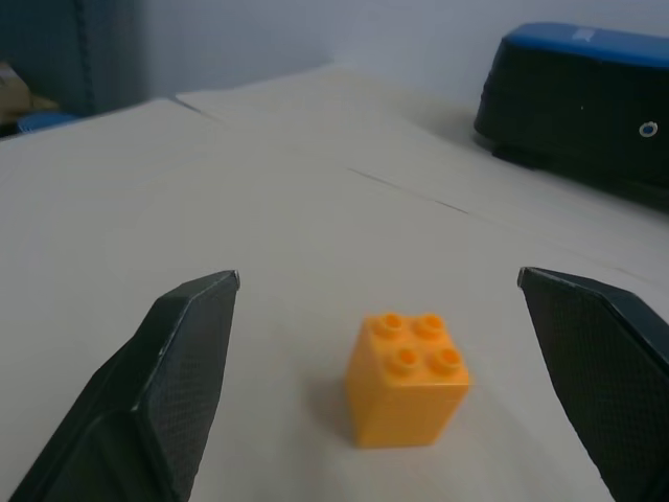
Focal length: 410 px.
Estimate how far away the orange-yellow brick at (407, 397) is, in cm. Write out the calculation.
True size ≈ 4.3 cm
Edge pixels: (407, 317), (407, 446)
Size in the image = 446 - 317 = 129 px
Distance = focal length × true size / size in the image = 410 × 4.3 / 129 = 13.7 cm
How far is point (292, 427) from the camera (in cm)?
13.6
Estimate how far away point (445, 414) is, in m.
0.132
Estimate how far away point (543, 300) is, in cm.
9.1
